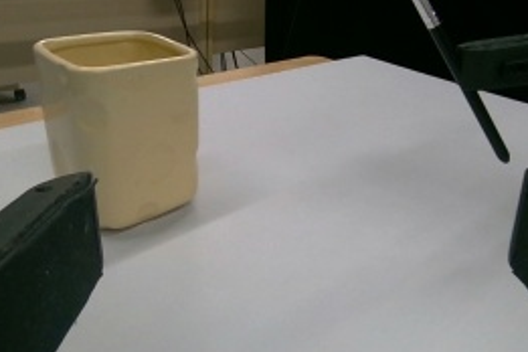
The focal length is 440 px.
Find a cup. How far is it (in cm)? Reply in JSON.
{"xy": [118, 75], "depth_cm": 23.9}
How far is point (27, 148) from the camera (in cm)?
38.5
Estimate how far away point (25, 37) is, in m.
1.368
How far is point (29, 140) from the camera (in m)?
0.399
